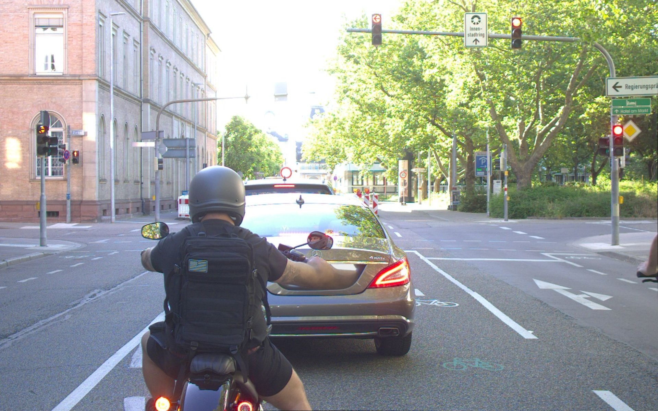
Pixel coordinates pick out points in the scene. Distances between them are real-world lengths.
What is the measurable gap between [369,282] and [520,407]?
1.72m

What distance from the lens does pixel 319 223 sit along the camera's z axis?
9.82m

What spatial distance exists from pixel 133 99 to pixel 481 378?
47.3 m

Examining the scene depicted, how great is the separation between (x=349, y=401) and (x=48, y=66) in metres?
42.7

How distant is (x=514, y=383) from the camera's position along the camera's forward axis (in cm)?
915

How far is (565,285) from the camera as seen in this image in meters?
18.4

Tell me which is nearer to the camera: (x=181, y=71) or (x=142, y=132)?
(x=142, y=132)

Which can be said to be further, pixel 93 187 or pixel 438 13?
pixel 438 13

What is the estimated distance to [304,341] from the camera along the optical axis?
9.37 m

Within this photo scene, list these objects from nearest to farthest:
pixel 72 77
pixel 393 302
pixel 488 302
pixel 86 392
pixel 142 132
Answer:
pixel 86 392
pixel 393 302
pixel 488 302
pixel 72 77
pixel 142 132

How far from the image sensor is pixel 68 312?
14.6m

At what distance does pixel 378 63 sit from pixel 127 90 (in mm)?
25454

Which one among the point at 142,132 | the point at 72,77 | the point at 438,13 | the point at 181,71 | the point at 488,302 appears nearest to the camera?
the point at 488,302

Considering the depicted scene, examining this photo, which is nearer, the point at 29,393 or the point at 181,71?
the point at 29,393

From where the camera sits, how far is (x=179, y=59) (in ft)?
225

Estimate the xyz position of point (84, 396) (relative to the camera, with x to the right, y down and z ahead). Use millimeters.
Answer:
(-1802, 1438, 8724)

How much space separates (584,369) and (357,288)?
212cm

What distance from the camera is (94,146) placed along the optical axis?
159 ft

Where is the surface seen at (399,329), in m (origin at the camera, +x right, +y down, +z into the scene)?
(0.58, 1.03, 9.44)

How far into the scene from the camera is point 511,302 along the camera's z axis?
15.5 metres

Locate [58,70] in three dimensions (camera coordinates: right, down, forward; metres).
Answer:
(-11.14, -5.39, 48.69)

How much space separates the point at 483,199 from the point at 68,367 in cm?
6248

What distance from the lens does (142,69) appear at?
189ft
